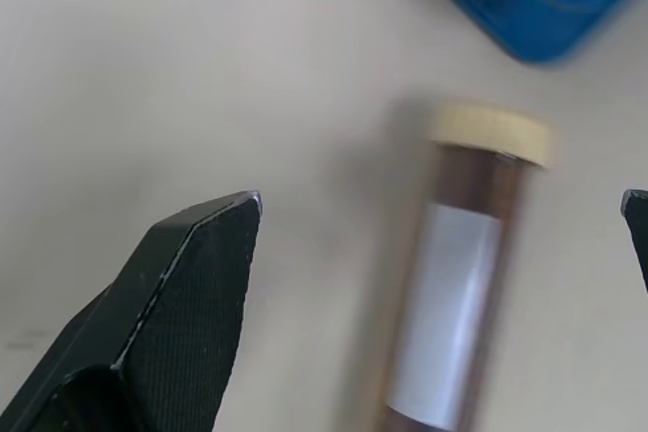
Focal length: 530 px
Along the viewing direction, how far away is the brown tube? Roughly 14.2 centimeters
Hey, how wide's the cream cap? Roughly 1.2 centimeters
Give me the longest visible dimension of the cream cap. Roughly 3.3 centimeters
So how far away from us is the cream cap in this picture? Roughly 14.7 centimeters
